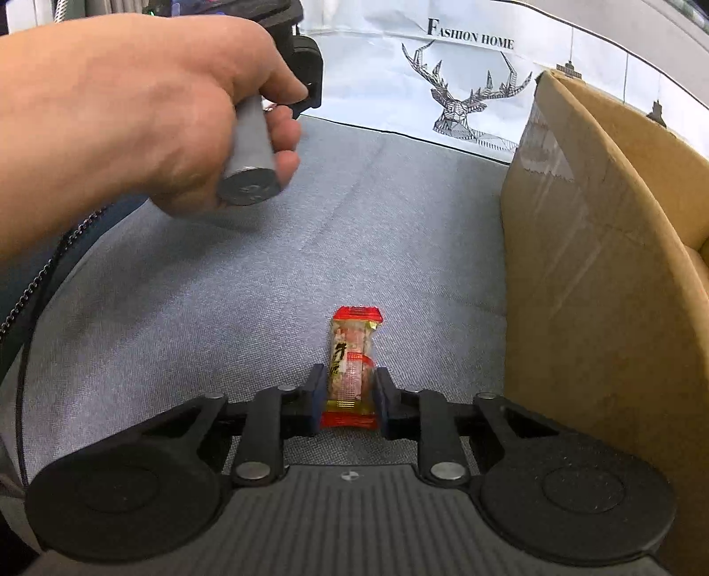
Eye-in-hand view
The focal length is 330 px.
Q1. How far from the camera would you say the point at <284, 327> is?
A1. 0.188 m.

Q2. Who's farther from the camera here, the point at <342, 436> or the point at <107, 309>?
A2. The point at <107, 309>.

Q3. What's the camera's distance to the point at <420, 169>?
A3. 0.296 m.

Q4. What is the distance between the point at <420, 169> and the point at <545, 504>, measured point to point?
A4. 0.300 m.

Q5. Please tell me the depth of the point at <286, 142> as seen from the camera.
A5. 0.173 m.

Q6. Are the camera and the point at <584, 112> separated by more than 0.05 m?
A6. Yes.

